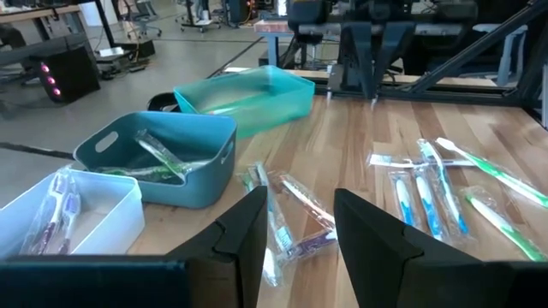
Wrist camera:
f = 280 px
distance from fingertips to the purple-bristled toothbrush at (71, 210)? 14.3 inches.
Is the target, the blue bin at (197, 136), left or right of where the fingers are? Left.
Would a 20 inches advance of the TCP along its approach vector fall short of the blue bin at (197, 136)? Yes or no? No.
